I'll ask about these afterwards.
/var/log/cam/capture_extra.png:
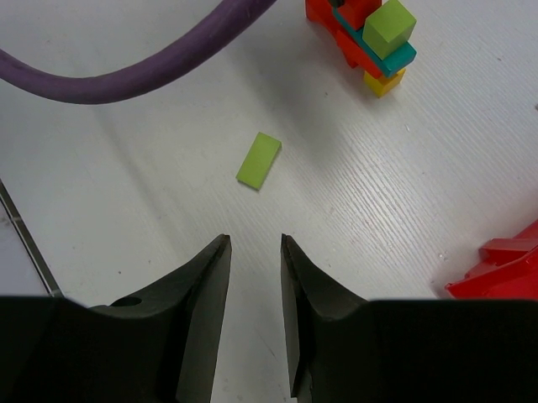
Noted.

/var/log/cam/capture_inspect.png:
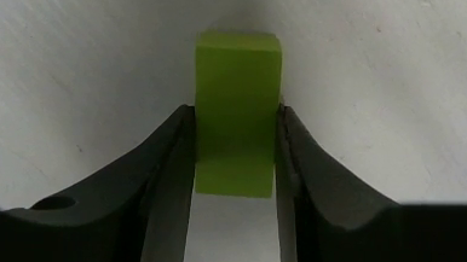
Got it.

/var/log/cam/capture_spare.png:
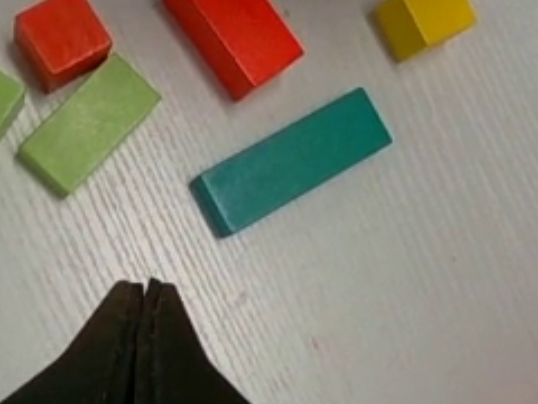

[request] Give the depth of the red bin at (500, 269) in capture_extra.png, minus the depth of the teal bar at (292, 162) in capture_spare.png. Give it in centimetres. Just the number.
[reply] -10.4
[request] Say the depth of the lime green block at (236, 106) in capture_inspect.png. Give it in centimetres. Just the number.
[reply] 13.8
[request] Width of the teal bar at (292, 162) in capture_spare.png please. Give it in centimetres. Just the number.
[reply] 2.4
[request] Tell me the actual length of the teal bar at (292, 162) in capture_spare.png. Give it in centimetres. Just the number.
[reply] 7.8
